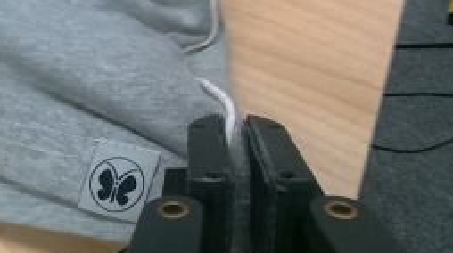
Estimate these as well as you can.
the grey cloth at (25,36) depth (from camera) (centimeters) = 15.9
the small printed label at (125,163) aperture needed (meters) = 0.021
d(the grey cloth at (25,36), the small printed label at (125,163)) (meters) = 0.072
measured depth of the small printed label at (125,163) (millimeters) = 134
